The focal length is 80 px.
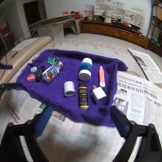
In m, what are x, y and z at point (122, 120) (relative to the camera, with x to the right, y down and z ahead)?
(0.046, 0.043, 0.066)

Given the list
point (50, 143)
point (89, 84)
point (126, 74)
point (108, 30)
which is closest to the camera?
point (50, 143)

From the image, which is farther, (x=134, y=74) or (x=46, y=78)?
(x=134, y=74)

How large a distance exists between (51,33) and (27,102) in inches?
58.17

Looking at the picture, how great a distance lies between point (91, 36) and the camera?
1.615 m

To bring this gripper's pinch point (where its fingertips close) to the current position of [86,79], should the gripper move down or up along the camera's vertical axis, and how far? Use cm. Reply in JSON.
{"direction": "up", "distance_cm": 5.0}

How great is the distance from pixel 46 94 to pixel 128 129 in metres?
0.219

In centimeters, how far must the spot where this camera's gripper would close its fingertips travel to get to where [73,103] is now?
7.0

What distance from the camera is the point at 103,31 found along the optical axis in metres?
1.575

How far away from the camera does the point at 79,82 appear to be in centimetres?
23.4

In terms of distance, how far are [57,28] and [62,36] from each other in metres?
0.272

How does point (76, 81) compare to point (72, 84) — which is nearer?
point (72, 84)

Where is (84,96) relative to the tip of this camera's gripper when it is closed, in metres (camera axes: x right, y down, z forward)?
(0.009, -0.004, 0.063)

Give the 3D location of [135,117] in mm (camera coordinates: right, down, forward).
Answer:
(150, 97, 154)

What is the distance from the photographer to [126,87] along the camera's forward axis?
21.7 cm

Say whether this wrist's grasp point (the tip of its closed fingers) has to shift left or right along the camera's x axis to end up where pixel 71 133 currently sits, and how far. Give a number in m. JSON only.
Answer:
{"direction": "left", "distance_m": 0.023}

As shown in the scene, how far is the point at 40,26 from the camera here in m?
1.039

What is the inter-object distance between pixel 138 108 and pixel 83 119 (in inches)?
6.46

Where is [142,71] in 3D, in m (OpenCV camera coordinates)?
(0.274, -0.047, 0.262)

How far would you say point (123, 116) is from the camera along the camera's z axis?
0.073 metres

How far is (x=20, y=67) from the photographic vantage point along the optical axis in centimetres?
33.2

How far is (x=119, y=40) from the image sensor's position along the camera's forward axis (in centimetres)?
149.3

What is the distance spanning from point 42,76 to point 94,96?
0.567ft

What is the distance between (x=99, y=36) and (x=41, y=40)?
161.8 cm

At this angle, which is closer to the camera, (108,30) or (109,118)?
(109,118)

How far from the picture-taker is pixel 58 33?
132.4cm

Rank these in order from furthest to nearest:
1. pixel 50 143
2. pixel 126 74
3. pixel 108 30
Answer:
1. pixel 108 30
2. pixel 126 74
3. pixel 50 143
